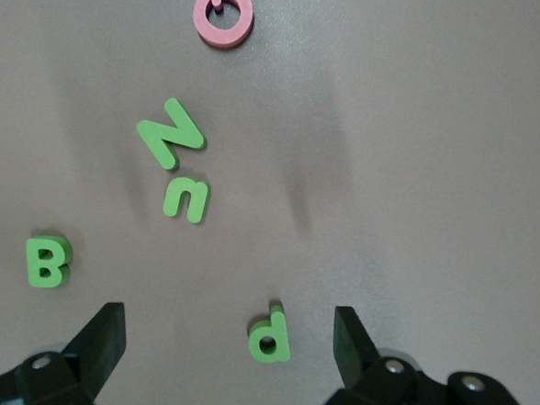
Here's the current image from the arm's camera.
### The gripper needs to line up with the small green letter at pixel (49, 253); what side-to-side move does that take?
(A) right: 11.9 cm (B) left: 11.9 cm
B

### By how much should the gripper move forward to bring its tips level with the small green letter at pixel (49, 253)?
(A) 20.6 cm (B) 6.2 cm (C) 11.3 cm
B

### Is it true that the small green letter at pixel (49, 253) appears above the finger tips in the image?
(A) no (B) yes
B

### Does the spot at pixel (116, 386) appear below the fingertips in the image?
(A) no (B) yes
B

